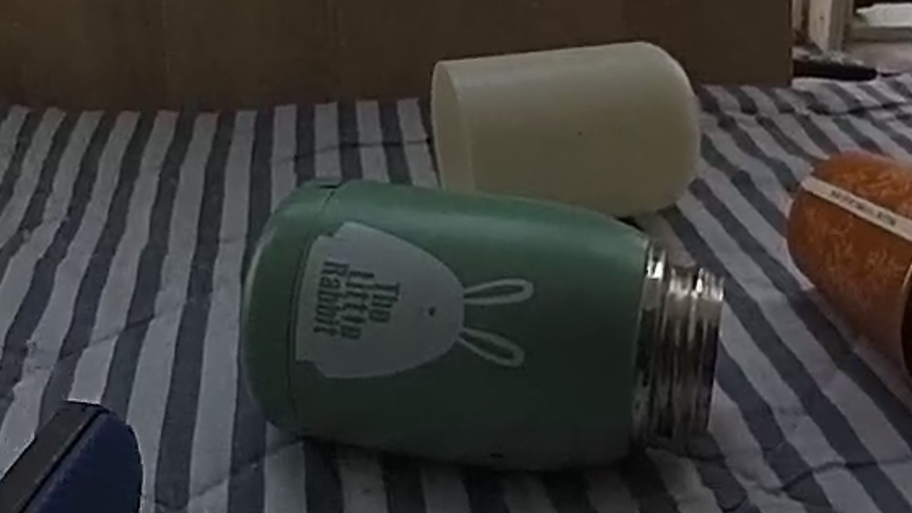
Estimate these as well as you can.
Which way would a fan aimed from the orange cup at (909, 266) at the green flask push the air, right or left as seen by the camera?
left

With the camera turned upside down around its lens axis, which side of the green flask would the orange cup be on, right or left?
left

